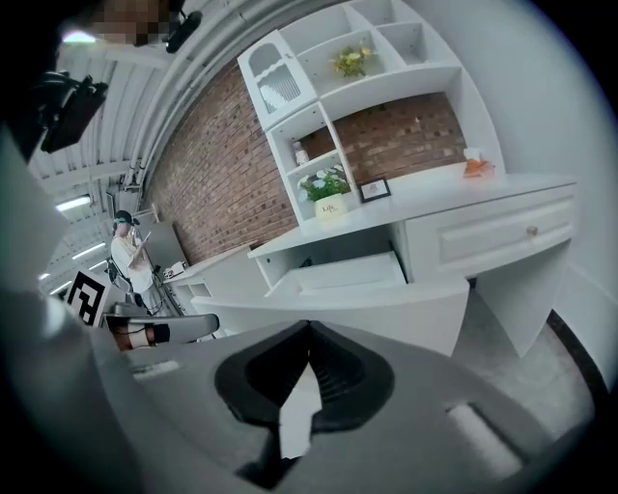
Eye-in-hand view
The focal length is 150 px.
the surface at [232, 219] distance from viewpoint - 1255 mm
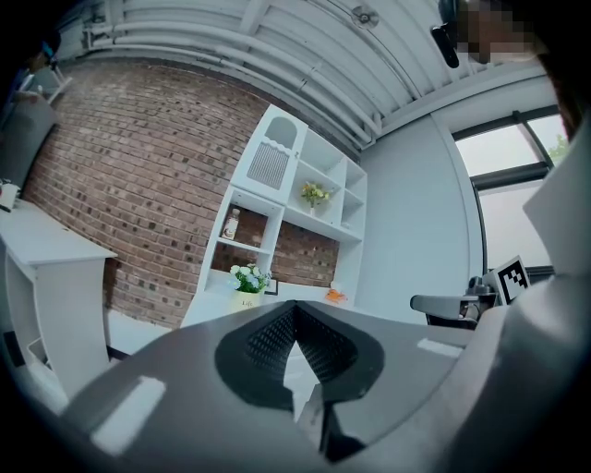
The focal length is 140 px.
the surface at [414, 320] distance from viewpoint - 743 mm
